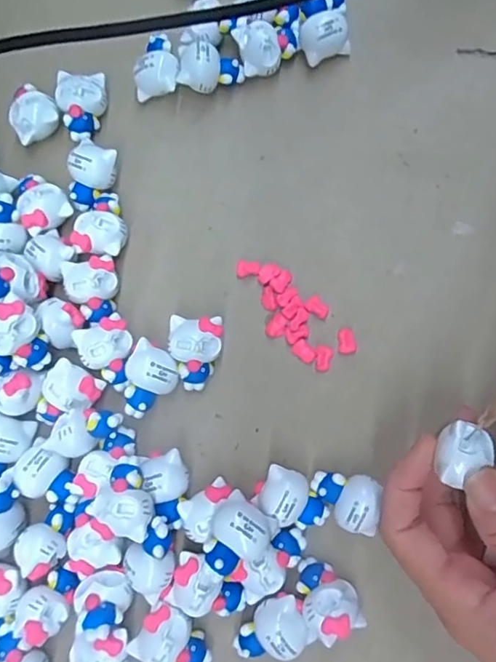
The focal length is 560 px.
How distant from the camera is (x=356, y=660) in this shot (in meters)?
0.24

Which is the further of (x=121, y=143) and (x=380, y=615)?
(x=121, y=143)

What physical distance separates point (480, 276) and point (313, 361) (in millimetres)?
94

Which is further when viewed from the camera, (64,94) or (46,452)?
(64,94)

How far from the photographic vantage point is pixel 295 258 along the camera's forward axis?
28.5 centimetres

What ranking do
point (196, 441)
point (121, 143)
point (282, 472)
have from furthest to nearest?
1. point (121, 143)
2. point (196, 441)
3. point (282, 472)

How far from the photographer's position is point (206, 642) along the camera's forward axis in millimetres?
252

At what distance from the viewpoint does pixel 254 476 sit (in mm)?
267

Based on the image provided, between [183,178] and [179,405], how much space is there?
12.1 cm

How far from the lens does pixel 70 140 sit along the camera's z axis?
1.003 ft

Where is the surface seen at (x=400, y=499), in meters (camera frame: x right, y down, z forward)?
(0.061, 0.067, 0.219)

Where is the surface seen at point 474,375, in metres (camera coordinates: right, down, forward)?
(0.109, 0.021, 0.263)

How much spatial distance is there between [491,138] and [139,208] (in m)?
0.19

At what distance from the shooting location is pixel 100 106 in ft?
0.99

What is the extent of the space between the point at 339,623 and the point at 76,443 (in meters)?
0.14

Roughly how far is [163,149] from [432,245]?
152 mm

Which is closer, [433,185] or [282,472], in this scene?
[282,472]

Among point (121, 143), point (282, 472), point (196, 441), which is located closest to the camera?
point (282, 472)

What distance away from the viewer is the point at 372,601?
253 mm

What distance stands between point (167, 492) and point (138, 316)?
91mm

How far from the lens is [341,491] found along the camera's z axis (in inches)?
9.81

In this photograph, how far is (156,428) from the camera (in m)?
0.28

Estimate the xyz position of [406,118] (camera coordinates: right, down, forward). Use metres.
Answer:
(0.084, -0.112, 0.292)
